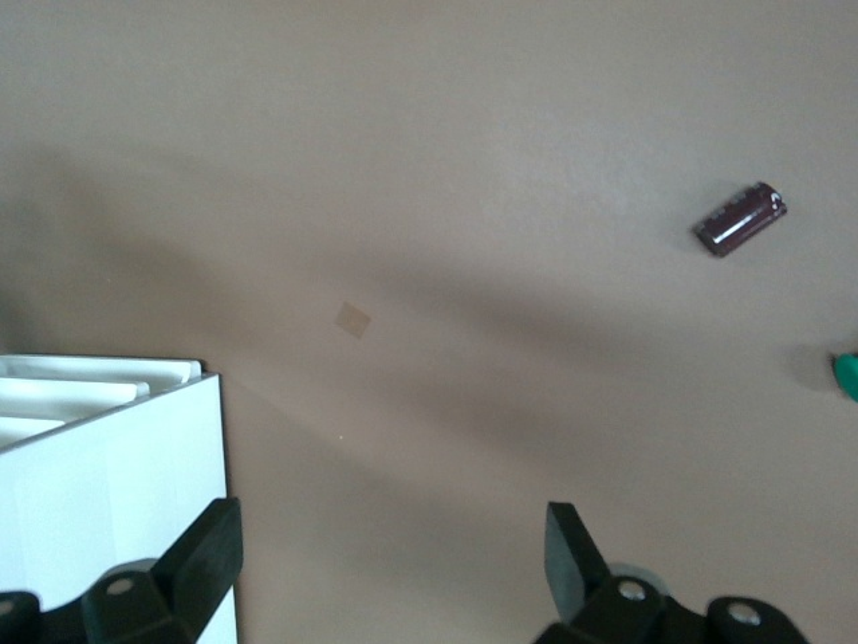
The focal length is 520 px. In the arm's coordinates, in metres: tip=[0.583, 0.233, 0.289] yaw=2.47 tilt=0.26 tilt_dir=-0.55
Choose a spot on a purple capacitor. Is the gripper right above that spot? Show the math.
Purple capacitor: at (752, 208)
Where the gripper would land: (502, 343)
Gap right in the image ≈ 0.177 m
Gap up in the image ≈ 0.106 m
Image right, in the arm's axes = (cos(yaw), sin(yaw)) = (cos(2.47), sin(2.47)) = (-0.783, 0.622)
Image up, in the arm's axes = (-sin(yaw), cos(yaw)) = (-0.622, -0.783)
Move = gap right × image right + gap up × image up = 0.177 × (-0.783, 0.622) + 0.106 × (-0.622, -0.783) = (-0.205, 0.027) m
Goal = tip + move = (0.583, 0.233) + (-0.205, 0.027) = (0.378, 0.260) m
Distance to move = √((-0.205)² + 0.027²) = 0.207 m
Lined up (within 0.02 m)? 0.207 ≥ 0.02, so no
